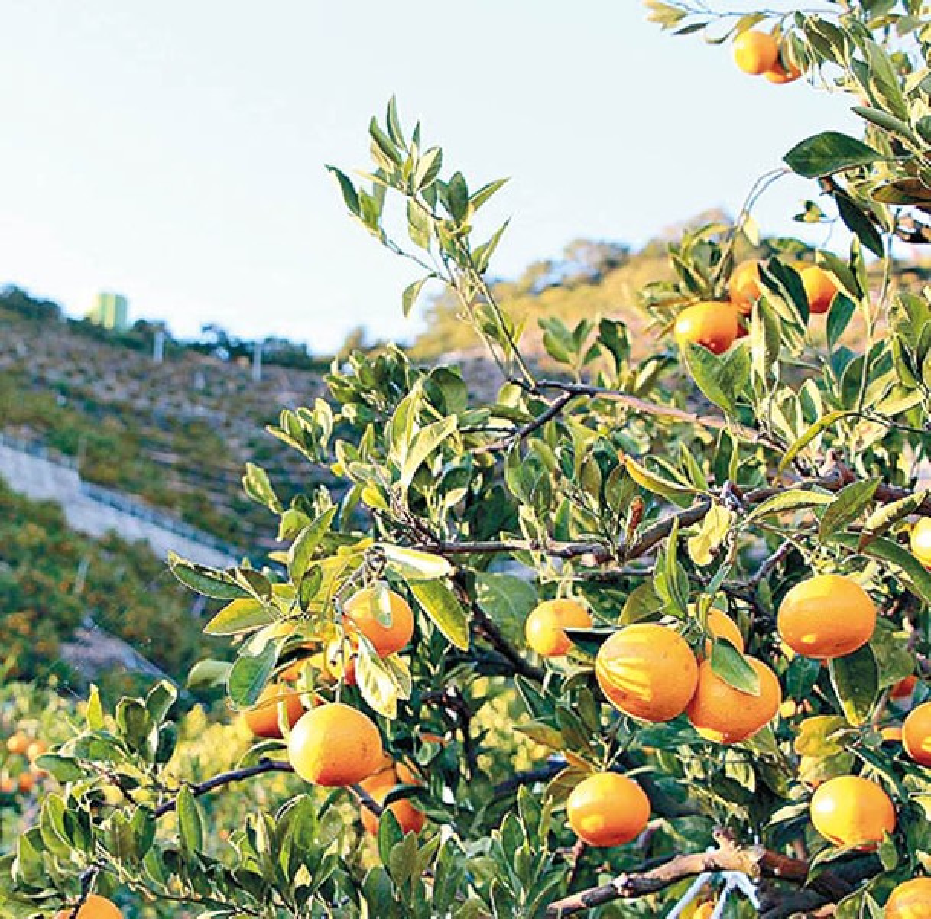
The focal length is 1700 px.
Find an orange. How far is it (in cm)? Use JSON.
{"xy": [647, 672], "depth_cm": 109.6}
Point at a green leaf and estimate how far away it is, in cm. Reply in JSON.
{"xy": [829, 155], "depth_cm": 120.9}
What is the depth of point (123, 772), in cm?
146.9
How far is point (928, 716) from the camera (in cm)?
125.8
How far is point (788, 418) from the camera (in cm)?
129.5
